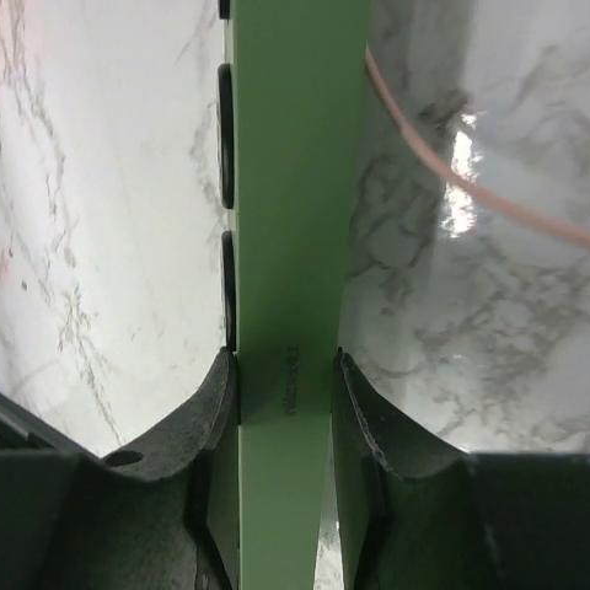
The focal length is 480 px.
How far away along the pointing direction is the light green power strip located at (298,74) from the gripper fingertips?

0.018 meters

